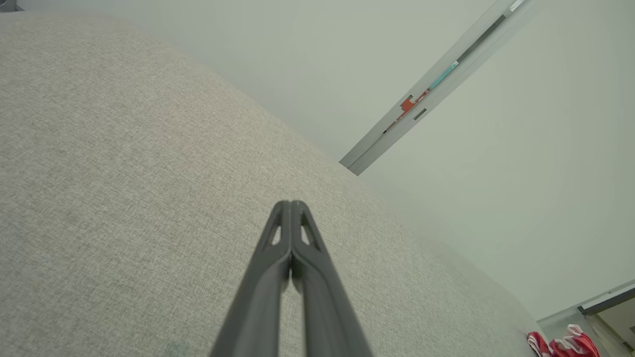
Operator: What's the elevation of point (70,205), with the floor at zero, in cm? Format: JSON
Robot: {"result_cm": 0.0}
